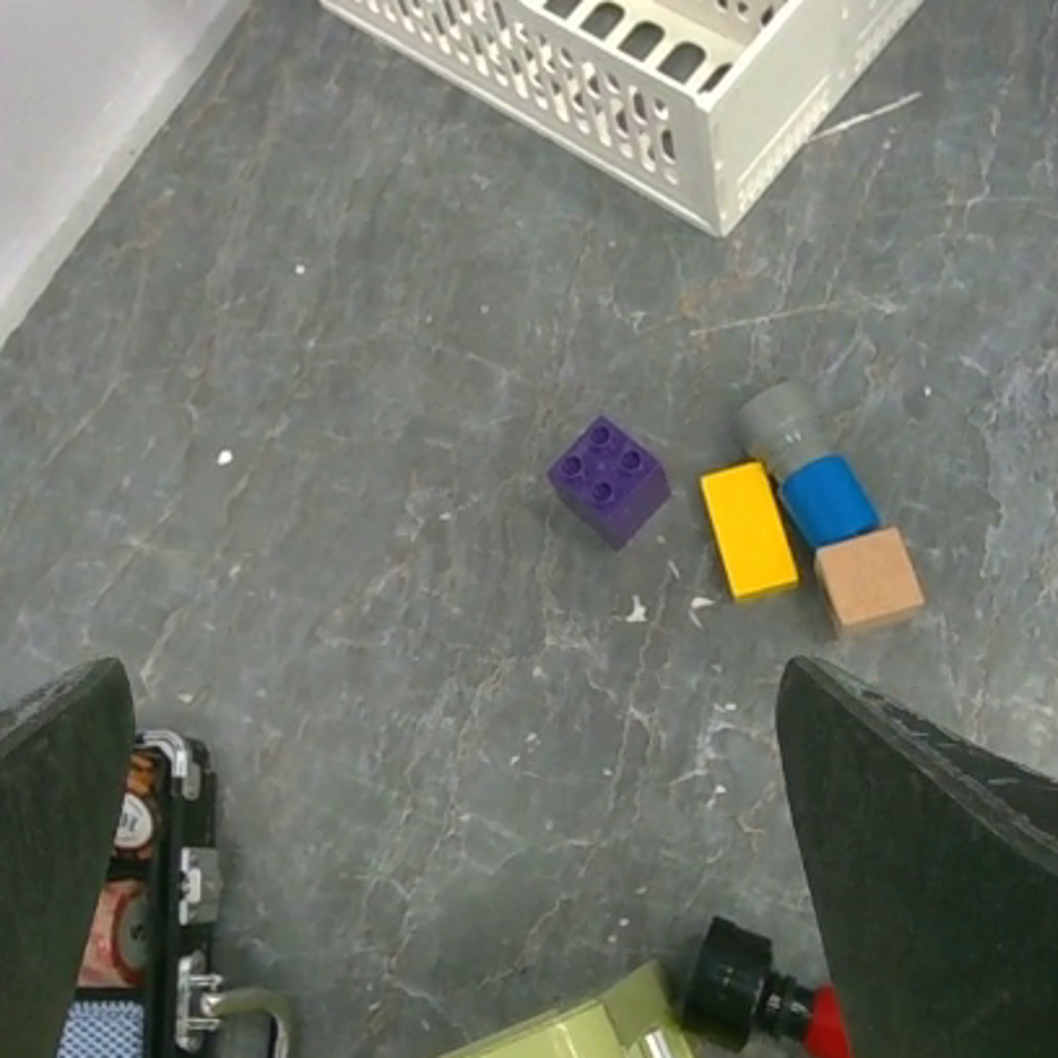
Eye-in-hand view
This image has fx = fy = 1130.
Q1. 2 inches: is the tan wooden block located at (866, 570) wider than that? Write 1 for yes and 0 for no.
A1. 0

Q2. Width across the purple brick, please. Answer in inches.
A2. 1.6 inches or so.

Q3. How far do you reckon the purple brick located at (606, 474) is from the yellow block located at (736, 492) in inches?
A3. Looks like 2.1 inches.

